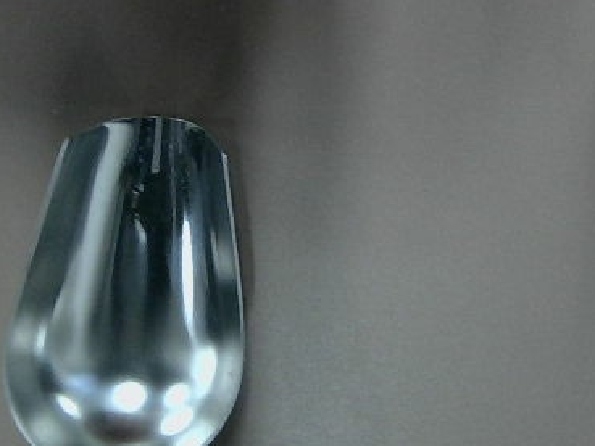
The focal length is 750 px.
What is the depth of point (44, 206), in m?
0.32
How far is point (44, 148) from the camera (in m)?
0.34
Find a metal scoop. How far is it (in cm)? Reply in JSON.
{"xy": [124, 350], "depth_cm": 32.0}
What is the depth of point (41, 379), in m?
0.31
